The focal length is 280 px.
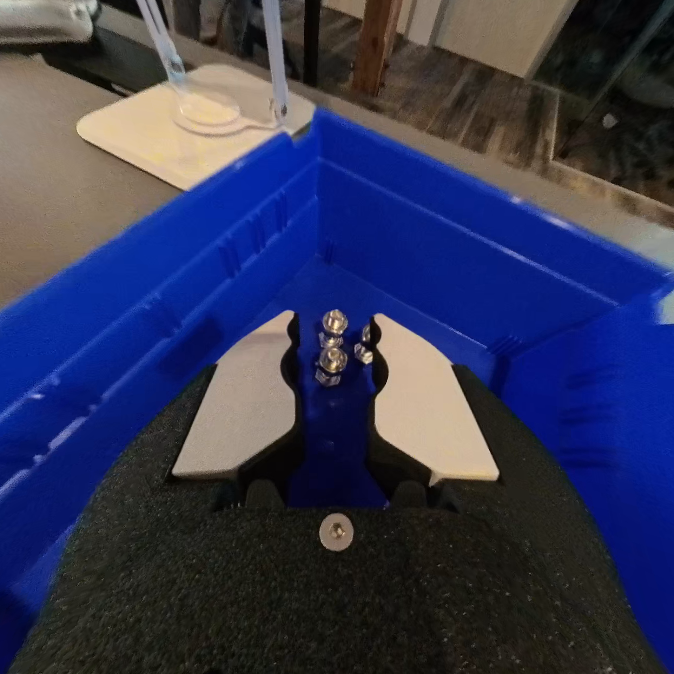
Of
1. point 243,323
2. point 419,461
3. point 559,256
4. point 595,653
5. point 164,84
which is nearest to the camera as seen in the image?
point 595,653

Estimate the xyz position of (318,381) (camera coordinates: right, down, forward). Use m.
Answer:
(-0.012, 0.030, 0.194)

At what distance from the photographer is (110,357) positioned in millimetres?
118

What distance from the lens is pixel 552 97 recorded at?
2.50 meters

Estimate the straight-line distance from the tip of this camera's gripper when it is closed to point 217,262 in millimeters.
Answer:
69

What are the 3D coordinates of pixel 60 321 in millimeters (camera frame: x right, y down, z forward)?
(-94, -5, 96)

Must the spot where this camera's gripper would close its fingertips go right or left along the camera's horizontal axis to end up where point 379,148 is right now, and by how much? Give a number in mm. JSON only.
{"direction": "right", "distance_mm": 25}

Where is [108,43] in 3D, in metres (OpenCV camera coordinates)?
(-0.297, -0.382, 0.368)

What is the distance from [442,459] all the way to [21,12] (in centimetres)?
64.1

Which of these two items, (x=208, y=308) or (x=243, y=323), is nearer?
(x=208, y=308)

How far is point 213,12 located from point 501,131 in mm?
2003

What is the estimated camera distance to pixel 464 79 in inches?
95.68

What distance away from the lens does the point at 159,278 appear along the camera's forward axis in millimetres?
122

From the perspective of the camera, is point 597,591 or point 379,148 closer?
point 597,591

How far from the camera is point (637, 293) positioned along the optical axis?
14.9cm

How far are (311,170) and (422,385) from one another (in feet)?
0.54

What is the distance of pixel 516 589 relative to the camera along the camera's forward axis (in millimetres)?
42

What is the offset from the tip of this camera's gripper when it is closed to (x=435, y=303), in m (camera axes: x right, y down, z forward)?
(0.077, -0.016, 0.077)

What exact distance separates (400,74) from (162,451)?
10.354 ft

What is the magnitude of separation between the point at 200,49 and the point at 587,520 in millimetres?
606

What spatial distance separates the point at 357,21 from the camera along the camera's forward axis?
2.77 metres

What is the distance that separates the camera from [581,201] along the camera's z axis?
35.2 centimetres

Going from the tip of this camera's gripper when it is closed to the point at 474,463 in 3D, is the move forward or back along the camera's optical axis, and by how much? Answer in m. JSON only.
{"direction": "back", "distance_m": 0.079}

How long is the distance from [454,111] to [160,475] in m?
2.84

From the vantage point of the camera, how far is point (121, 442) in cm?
14.5

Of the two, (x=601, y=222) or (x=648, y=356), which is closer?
(x=648, y=356)

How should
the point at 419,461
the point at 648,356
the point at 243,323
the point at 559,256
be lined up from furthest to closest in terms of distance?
the point at 243,323 → the point at 559,256 → the point at 648,356 → the point at 419,461
